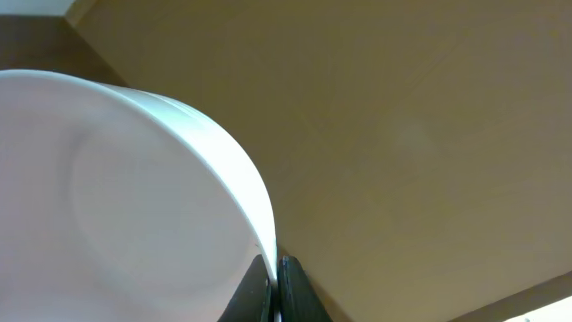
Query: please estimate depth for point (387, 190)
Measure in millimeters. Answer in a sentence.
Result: Point (387, 190) is at a depth of 535 millimeters.
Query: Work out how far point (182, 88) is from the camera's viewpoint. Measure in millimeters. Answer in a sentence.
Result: From the viewpoint of this photo, point (182, 88) is 506 millimeters away.
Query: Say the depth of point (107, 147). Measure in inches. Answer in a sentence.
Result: The camera is separated from point (107, 147) by 4.6 inches.
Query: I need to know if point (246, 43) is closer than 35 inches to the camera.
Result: Yes.
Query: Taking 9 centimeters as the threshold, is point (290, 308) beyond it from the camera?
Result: No.
